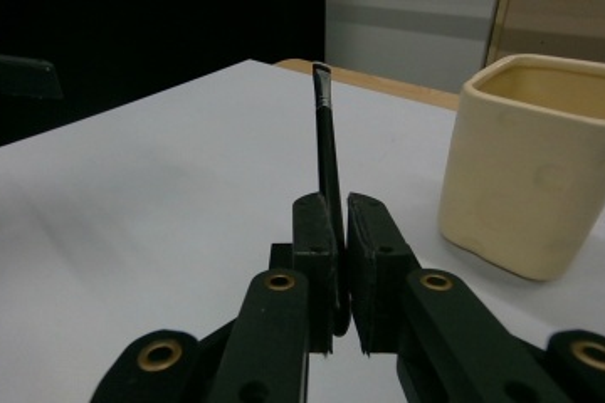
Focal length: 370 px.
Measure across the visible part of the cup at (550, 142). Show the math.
True size ≈ 13.1 cm
Endpoints: (523, 275), (568, 60)
Size in the image = sqrt((568 - 523)^2 + (275 - 60)^2) = 220 px
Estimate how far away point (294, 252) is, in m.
0.077
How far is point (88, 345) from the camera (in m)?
0.214
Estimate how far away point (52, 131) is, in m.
0.464
